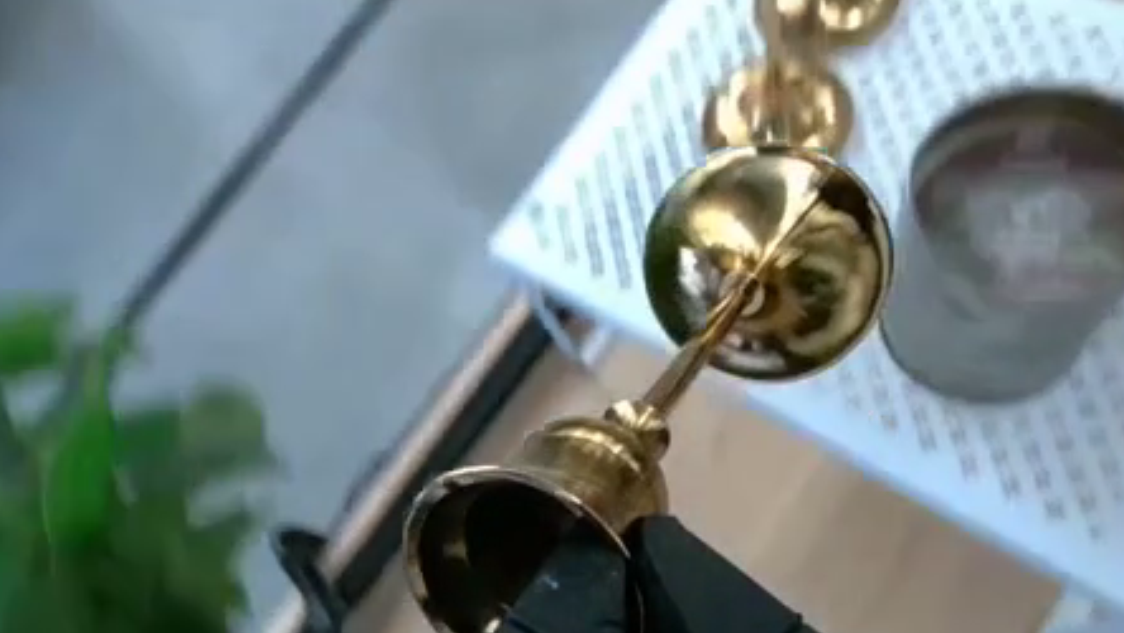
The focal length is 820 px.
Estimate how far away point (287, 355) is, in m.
1.697
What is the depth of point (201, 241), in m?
1.858
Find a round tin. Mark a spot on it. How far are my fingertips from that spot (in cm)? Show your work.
Where the fingertips would meet: at (625, 571), depth ≈ 11.0 cm
Round tin: at (1041, 203), depth ≈ 25.8 cm
Ahead = object depth − fingertip depth = 25.8 − 11.0 = 14.8 cm
Right of the fingertips ≈ 14.6 cm
Down from the fingertips ≈ -9.0 cm
Total distance = √(ahead² + right² + down²) = √(14.8² + 14.6² + (-9.0)²) = 22.7 cm
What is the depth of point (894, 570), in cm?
44.7
